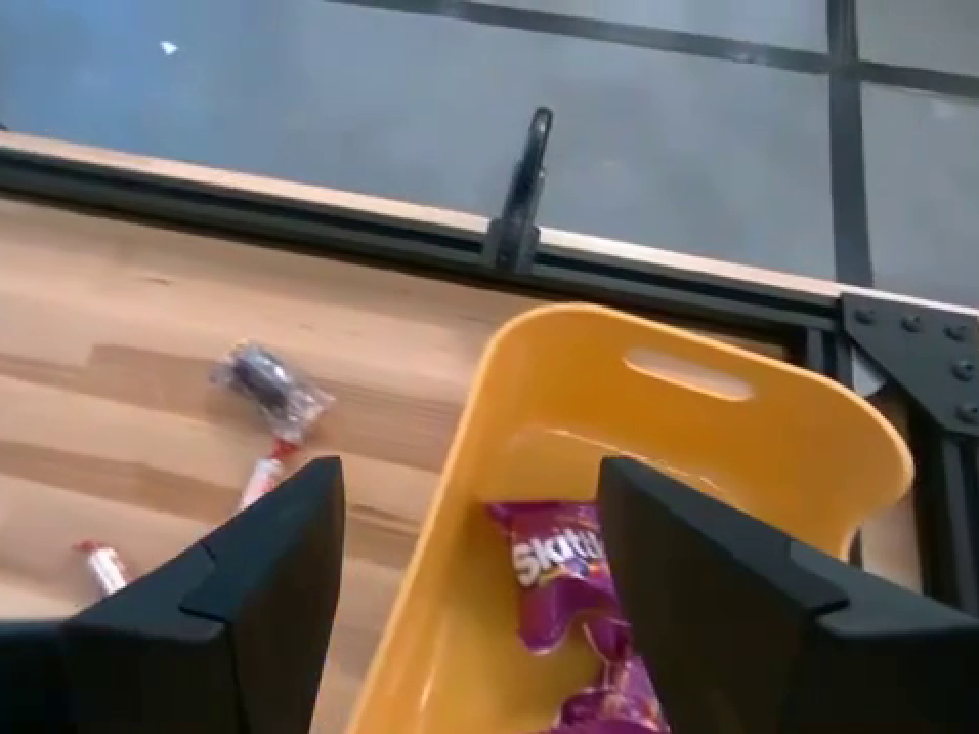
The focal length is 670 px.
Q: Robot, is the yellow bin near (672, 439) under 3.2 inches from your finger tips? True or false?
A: False
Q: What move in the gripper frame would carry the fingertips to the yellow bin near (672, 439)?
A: 3.8 inches right, then 2.8 inches down, then 6.2 inches forward
